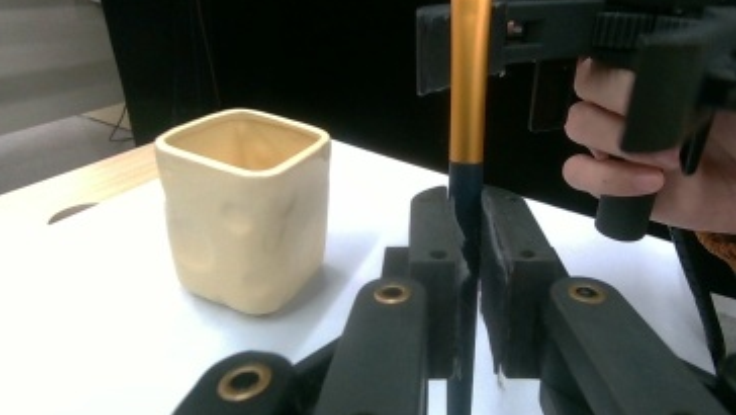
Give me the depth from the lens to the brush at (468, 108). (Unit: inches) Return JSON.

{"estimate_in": 3.4}

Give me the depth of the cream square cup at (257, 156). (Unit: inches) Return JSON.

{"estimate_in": 12.6}

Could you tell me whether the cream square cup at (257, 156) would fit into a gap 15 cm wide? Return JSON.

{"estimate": true}

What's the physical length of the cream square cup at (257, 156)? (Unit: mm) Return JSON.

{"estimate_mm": 135}

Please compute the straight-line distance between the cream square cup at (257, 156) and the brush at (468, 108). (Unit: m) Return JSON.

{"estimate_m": 0.268}

